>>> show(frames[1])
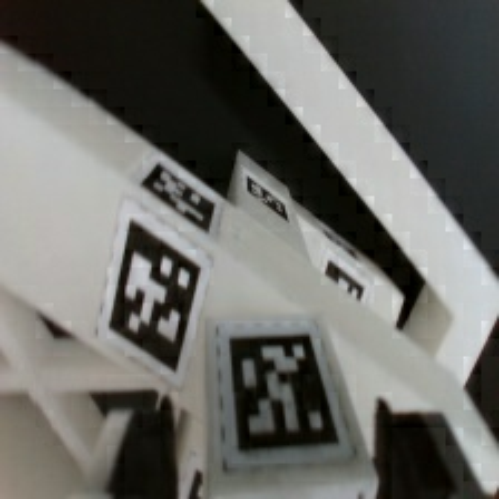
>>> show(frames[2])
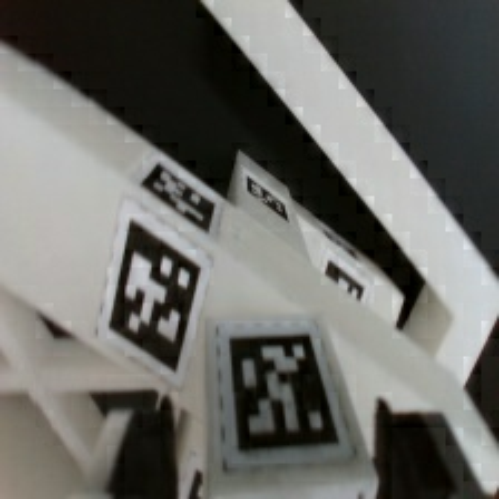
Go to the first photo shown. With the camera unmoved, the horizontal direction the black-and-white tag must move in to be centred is right.
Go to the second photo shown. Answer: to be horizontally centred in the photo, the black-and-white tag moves right.
